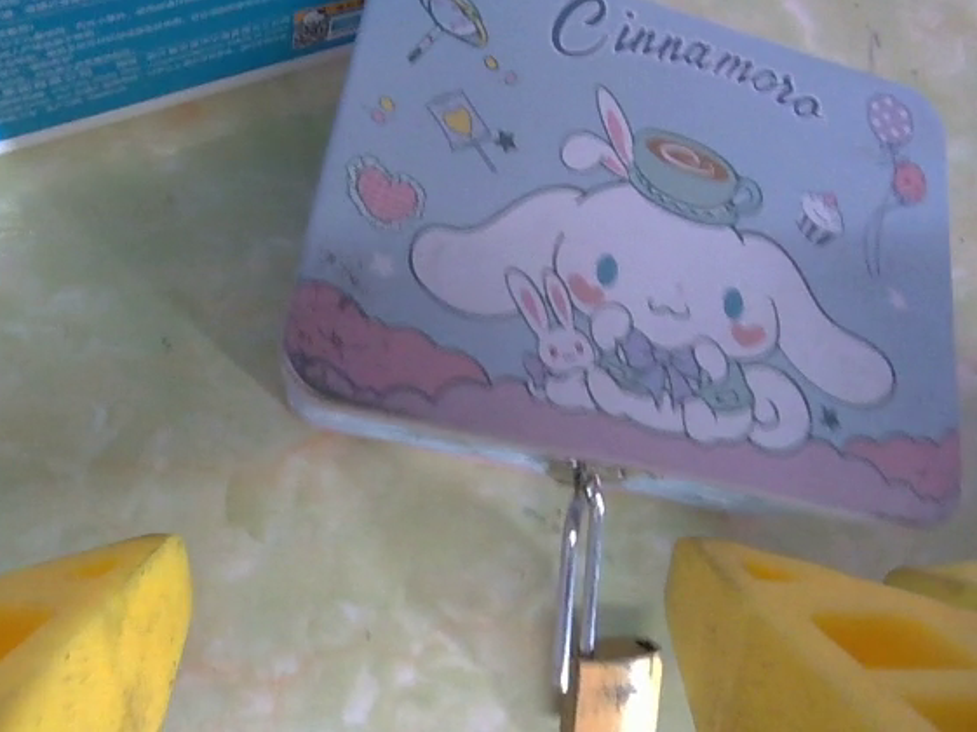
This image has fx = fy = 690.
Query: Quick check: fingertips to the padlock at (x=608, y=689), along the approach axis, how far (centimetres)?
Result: Approx. 5.1 centimetres.
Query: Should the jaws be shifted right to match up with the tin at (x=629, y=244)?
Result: yes
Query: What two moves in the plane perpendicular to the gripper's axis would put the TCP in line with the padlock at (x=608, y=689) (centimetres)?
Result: It's 5.3 centimetres to the right and 11.8 centimetres down in the gripper's frame.
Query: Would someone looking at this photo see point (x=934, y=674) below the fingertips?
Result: Yes.
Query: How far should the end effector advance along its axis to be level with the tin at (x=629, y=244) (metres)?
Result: Around 0.089 metres to go.
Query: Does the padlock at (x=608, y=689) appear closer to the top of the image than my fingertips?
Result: No.
